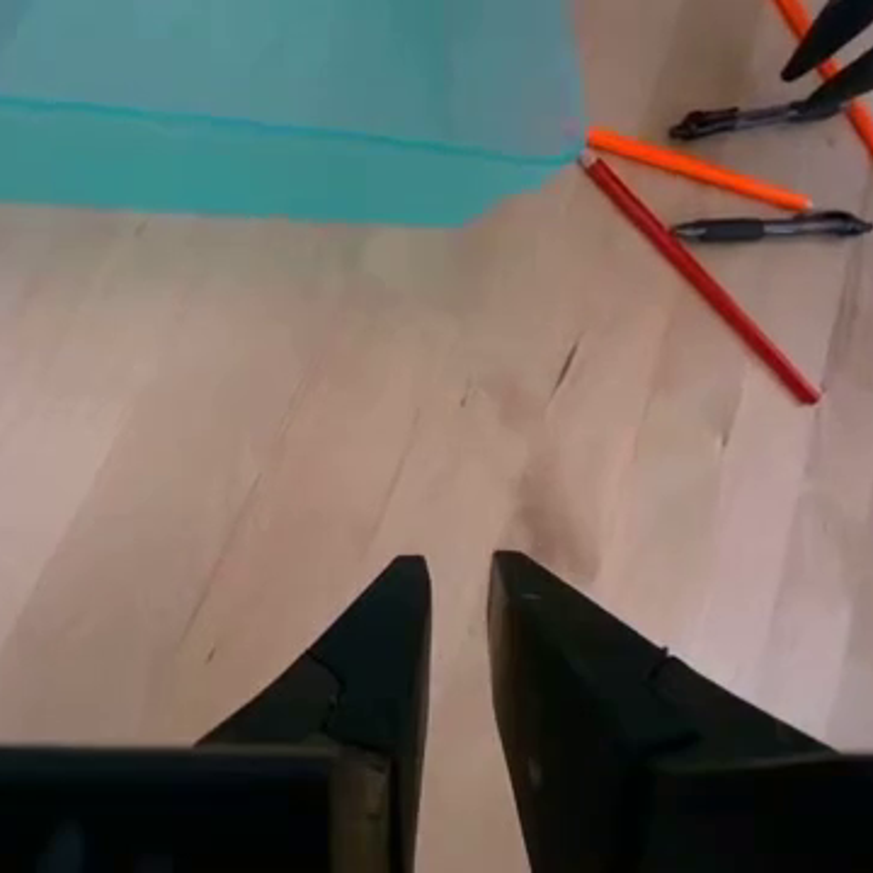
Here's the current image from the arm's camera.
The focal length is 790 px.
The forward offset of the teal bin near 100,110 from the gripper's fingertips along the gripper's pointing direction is 122 millimetres.
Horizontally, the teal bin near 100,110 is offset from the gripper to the left.
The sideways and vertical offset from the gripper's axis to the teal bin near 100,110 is 81 millimetres to the left and 68 millimetres up.
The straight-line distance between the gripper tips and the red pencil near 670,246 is 307 millimetres.
